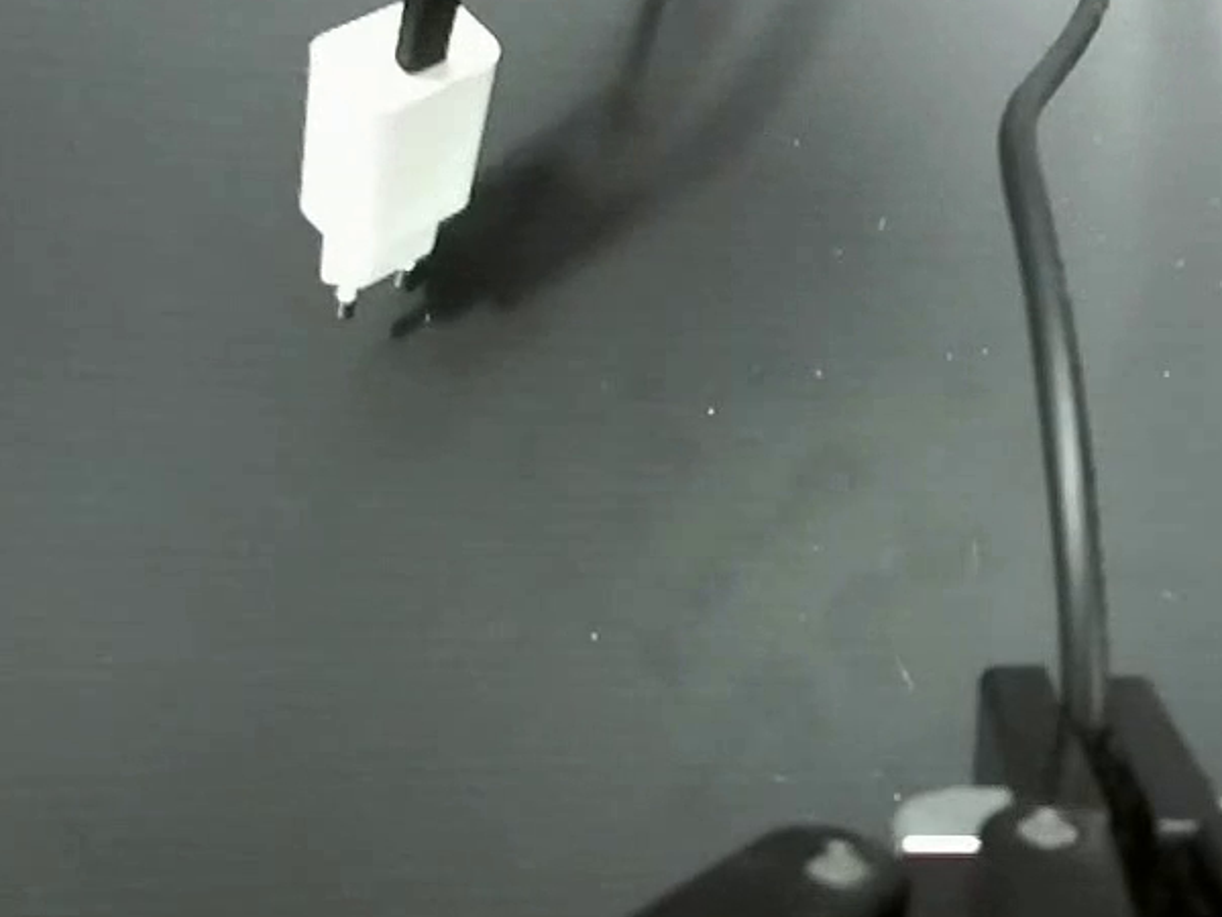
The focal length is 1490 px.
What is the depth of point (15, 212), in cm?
43.7
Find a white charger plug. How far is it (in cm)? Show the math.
Position in the image: (394, 119)
Opposite edges: (305, 153), (476, 164)
Span in pixels = sqrt((476 - 305)**2 + (164 - 153)**2) = 171 px
Real span ~ 3.9 cm
Distance from the camera = focal length * real span / span in pixels = 1490 * 3.9 / 171 = 34.0 cm
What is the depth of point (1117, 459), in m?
0.336
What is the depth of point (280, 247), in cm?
40.6
